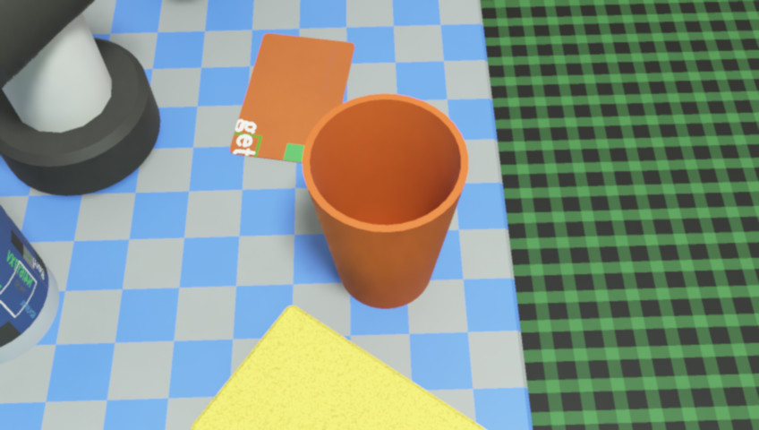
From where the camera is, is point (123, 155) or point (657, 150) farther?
point (657, 150)

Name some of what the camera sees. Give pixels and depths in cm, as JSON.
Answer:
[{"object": "card", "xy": [290, 94], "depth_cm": 46.8}]

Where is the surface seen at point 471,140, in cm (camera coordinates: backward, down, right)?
(-45.3, -4.0, 4.9)

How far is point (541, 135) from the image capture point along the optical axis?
4.072 ft

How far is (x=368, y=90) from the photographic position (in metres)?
0.47

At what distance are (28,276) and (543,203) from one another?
898 millimetres

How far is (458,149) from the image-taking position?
0.34 m

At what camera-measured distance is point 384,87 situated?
47.2cm

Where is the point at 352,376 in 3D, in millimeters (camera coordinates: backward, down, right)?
(-348, 67, -11)

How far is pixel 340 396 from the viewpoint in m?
0.34

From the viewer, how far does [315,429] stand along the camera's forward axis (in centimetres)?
33.7

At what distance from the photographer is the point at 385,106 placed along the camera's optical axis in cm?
35.3

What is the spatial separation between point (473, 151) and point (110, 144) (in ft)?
0.61

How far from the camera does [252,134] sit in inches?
17.90

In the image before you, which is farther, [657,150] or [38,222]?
[657,150]

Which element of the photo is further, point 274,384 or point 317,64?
point 317,64

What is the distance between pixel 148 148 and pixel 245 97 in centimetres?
6.2

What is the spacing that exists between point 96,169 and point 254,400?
15.3 cm
